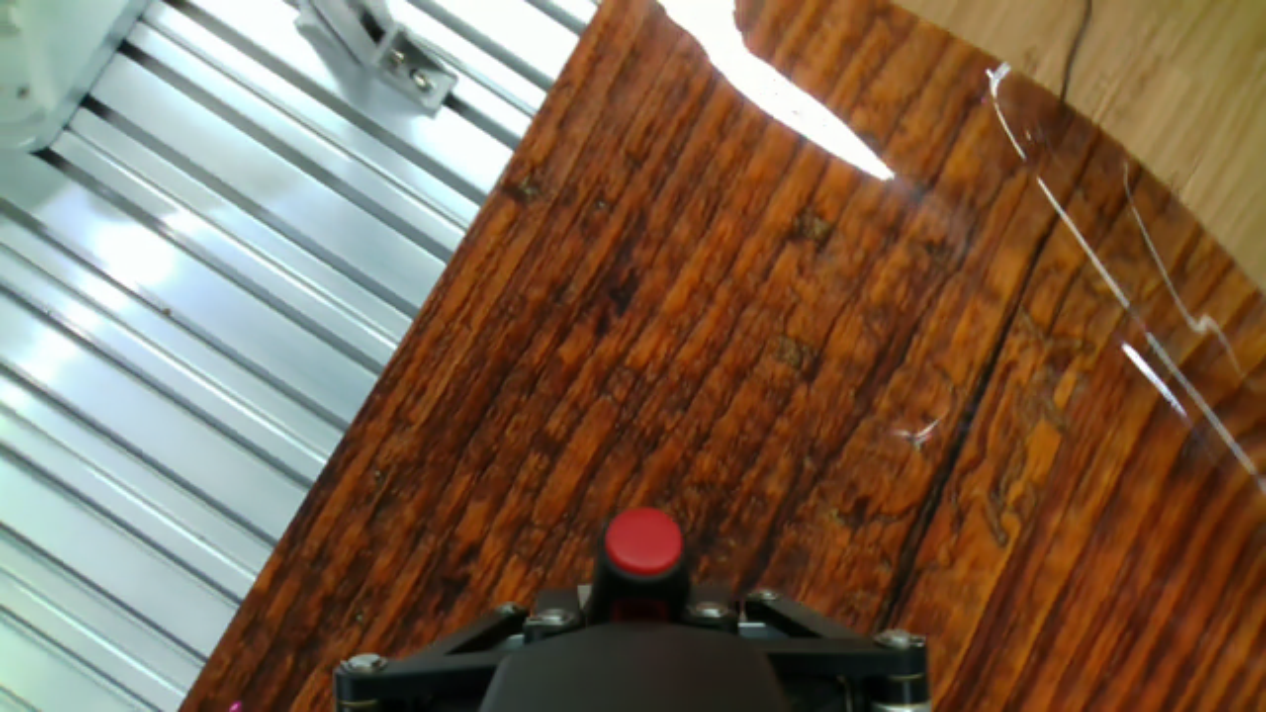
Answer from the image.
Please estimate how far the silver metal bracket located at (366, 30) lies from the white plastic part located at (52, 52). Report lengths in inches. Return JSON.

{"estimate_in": 7.9}

